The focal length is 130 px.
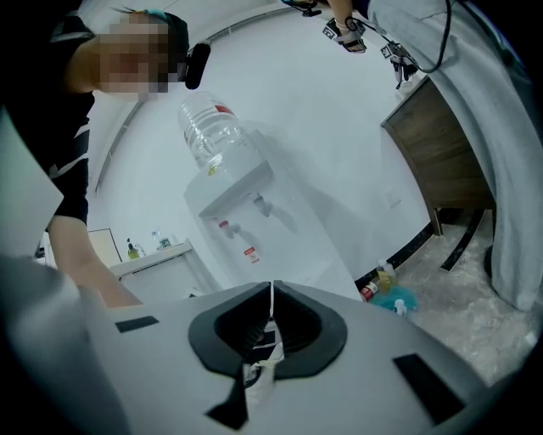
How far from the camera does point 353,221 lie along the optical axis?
56.5 cm

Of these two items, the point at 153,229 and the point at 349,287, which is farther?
the point at 153,229

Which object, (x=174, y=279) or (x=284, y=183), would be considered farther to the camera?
(x=174, y=279)

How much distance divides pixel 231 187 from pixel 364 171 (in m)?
0.623

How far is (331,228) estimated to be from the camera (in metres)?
0.589

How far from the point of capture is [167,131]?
73.5 centimetres

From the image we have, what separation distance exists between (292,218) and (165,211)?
0.944 metres

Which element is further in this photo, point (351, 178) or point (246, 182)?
point (351, 178)

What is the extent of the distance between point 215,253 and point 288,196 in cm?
25.4

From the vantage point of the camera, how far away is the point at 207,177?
31.9 centimetres

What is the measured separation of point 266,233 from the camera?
1.091 ft

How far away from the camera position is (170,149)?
73.5 cm

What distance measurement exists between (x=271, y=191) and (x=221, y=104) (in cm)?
45.5

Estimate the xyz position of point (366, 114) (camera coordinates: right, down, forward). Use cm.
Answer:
(51.7, -56.7, 49.8)

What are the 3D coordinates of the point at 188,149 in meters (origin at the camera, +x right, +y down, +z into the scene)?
(-0.549, -0.441, 0.699)

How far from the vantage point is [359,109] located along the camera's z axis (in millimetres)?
503

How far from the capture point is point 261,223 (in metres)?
0.333
